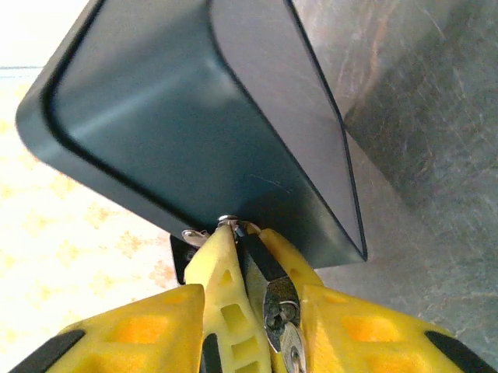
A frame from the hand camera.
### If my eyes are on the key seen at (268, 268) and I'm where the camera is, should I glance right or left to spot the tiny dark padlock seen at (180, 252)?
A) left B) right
A) left

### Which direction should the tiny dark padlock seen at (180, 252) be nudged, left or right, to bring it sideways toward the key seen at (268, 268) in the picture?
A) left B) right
B) right

